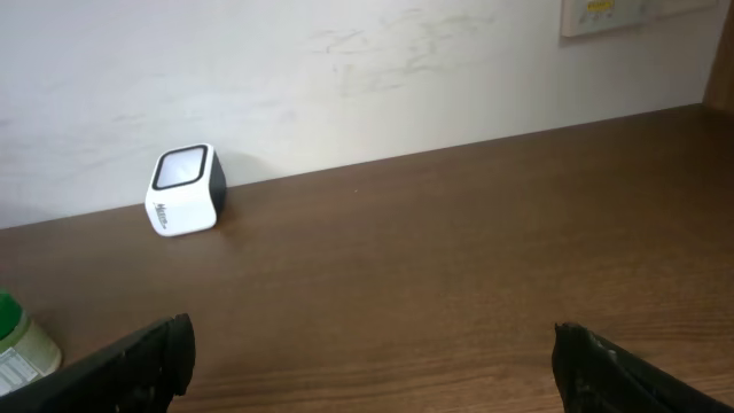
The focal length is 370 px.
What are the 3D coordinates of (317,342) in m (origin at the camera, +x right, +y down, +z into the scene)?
(-0.039, 0.115, 0.312)

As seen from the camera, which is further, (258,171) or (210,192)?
(258,171)

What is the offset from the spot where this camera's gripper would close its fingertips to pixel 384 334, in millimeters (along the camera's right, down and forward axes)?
(18, 72, 212)

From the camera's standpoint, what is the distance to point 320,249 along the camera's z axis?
43.0 cm

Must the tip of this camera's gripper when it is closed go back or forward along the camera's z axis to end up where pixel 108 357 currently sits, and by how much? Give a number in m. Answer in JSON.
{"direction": "back", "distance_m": 0.024}

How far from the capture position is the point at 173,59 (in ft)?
1.767

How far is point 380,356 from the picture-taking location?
0.290 meters

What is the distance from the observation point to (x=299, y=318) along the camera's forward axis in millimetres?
340

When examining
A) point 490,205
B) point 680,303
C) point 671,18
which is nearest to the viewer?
point 680,303

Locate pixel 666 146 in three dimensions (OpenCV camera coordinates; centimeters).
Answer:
(41.1, -8.0, 49.9)

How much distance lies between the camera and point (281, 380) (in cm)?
28.6

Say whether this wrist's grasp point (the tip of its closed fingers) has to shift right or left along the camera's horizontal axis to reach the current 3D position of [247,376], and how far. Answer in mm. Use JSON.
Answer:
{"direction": "left", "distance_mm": 93}

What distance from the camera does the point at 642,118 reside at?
1.931 ft

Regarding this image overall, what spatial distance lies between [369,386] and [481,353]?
0.086m

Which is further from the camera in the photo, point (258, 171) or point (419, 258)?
point (258, 171)

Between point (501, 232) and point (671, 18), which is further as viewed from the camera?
point (671, 18)

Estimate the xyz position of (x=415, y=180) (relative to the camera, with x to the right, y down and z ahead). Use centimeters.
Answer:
(7.5, -3.5, 53.8)

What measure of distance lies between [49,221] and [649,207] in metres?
0.898

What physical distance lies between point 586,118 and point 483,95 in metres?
0.184

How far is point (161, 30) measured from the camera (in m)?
0.519

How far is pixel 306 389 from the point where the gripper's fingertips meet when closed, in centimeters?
21.1

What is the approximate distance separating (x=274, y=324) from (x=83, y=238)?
0.425 m

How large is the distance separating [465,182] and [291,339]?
1.012 ft

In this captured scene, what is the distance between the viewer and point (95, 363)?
6.8cm

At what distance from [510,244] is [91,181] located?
670 mm

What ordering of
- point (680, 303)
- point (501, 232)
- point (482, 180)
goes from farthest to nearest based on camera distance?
point (482, 180), point (501, 232), point (680, 303)

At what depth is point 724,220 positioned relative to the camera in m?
0.355
